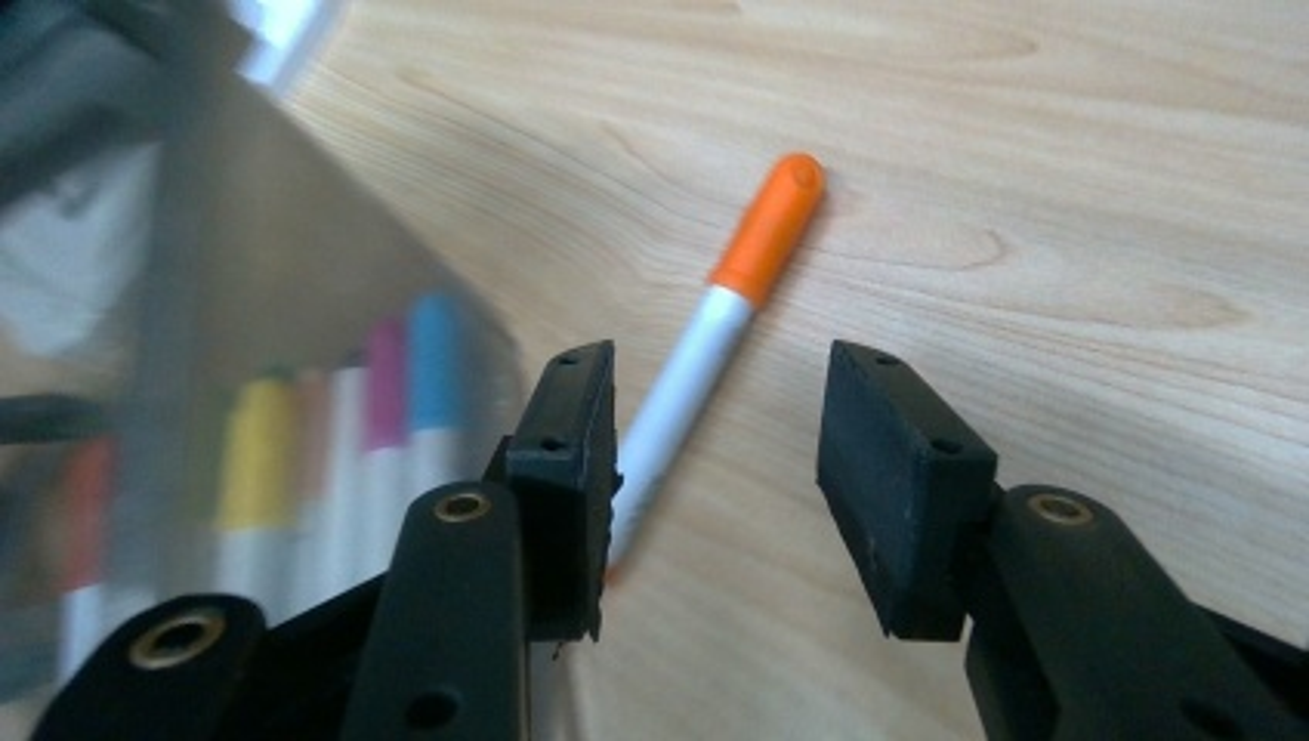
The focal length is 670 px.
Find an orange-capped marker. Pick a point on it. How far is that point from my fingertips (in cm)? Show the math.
Where the fingertips would meet: pixel (706, 409), depth: about 11.2 cm
Orange-capped marker: pixel (711, 328), depth: about 18.3 cm
Ahead = object depth - fingertip depth = 18.3 - 11.2 = 7.1 cm
Right of the fingertips: about 0.7 cm
Down from the fingertips: about -1.8 cm
Straight-line distance = sqrt(ahead^2 + right^2 + down^2) = sqrt(7.1^2 + 0.7^2 + (-1.8)^2) = 7.4 cm
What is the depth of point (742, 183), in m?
0.211
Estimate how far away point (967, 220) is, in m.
0.181
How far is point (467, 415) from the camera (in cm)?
20.5
